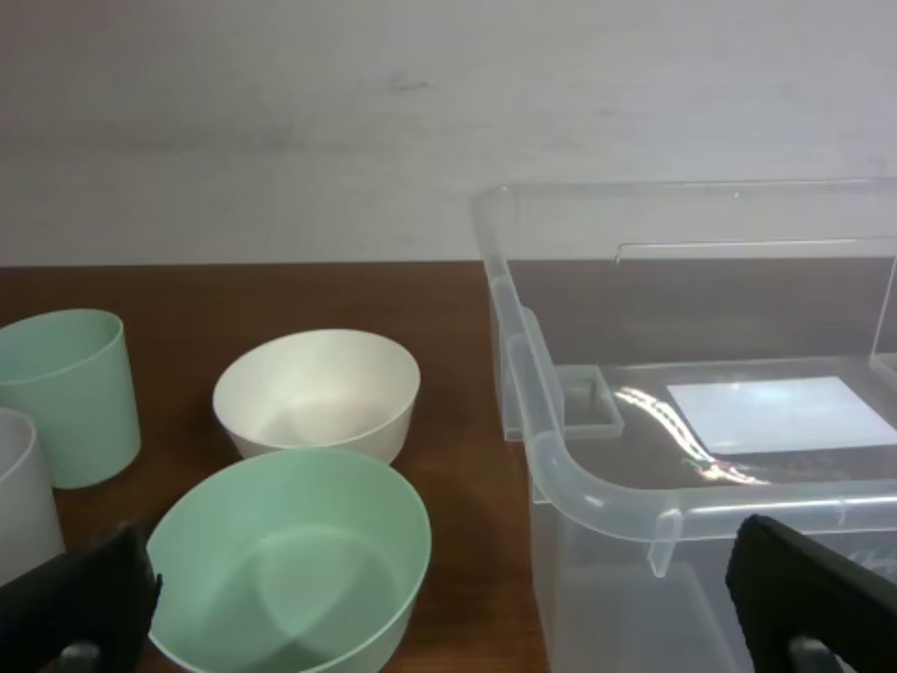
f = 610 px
Measured from the gripper fingertips, where does the pale green cup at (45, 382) sit? Use centimeters and the camera axes x right, y down, z forward, and give x, y, z.
-20.1, -1.2, 20.5
